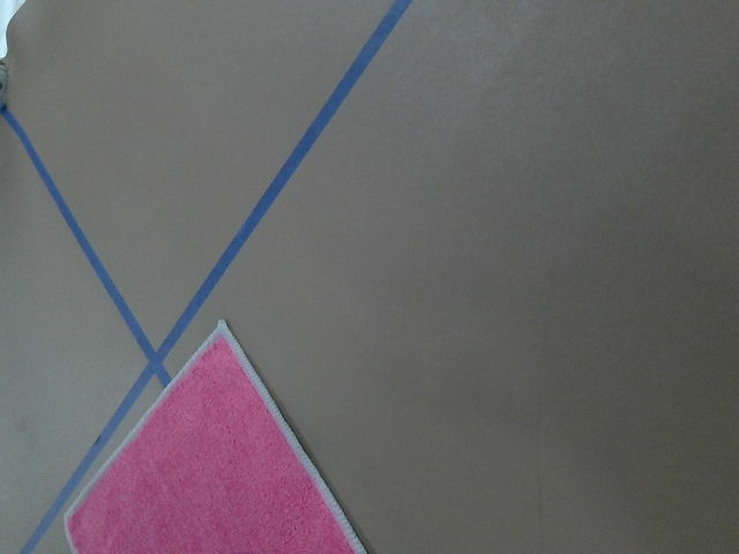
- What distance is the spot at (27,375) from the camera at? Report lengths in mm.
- 490 mm.
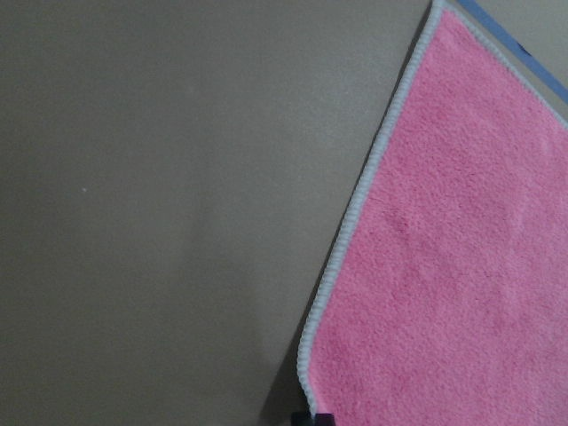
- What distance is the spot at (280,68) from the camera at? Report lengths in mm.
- 180 mm.
